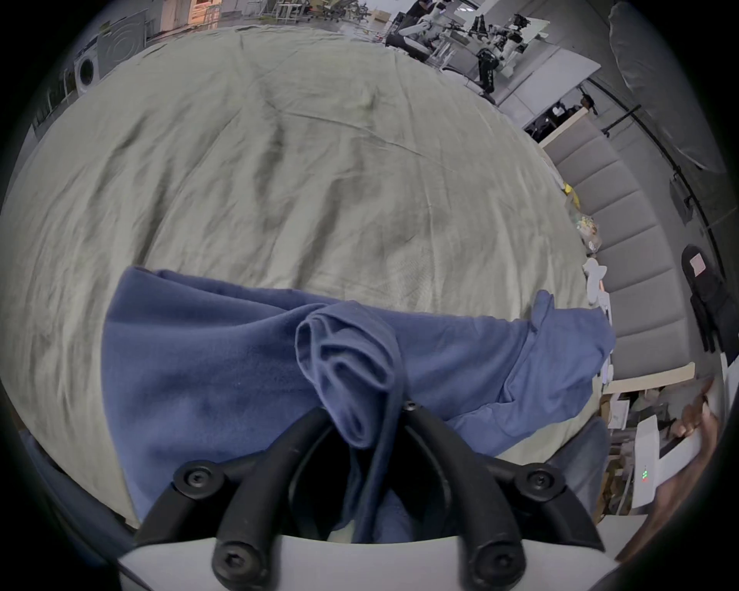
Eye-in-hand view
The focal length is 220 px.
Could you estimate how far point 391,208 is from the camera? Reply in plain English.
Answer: The camera sees point 391,208 at a depth of 17.2 centimeters.
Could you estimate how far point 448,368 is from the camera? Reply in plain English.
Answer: The camera sees point 448,368 at a depth of 14.4 centimeters.
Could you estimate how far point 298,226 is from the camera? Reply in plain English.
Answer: The camera sees point 298,226 at a depth of 13.6 centimeters.
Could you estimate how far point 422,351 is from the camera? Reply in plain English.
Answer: The camera sees point 422,351 at a depth of 14.3 centimeters.
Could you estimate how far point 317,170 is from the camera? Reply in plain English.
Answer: The camera sees point 317,170 at a depth of 15.4 centimeters.
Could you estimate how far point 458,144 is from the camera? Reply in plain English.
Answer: The camera sees point 458,144 at a depth of 27.1 centimeters.
